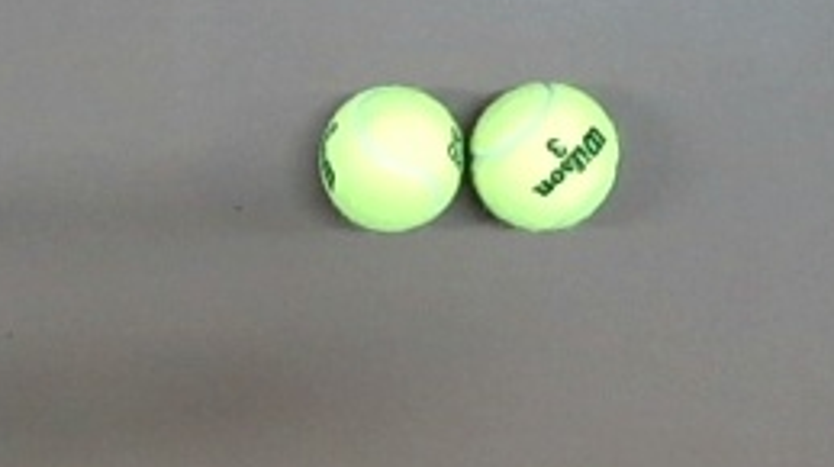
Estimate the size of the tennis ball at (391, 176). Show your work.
True span ≈ 6.4 cm
Opposite edges: (391, 88), (391, 230)
Apparent span = 230 - 88 = 142 px
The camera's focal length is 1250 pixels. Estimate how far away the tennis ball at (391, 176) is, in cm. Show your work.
Distance from the camera = focal length · true span / apparent span = 1250 · 6.4 / 142 = 56.3 cm
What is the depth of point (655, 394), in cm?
63.6
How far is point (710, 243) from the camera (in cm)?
62.2
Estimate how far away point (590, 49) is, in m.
0.607
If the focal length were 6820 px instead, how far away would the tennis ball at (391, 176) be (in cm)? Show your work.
Distance from the camera = focal length · true span / apparent span = 6820 · 6.4 / 142 = 307.4 cm
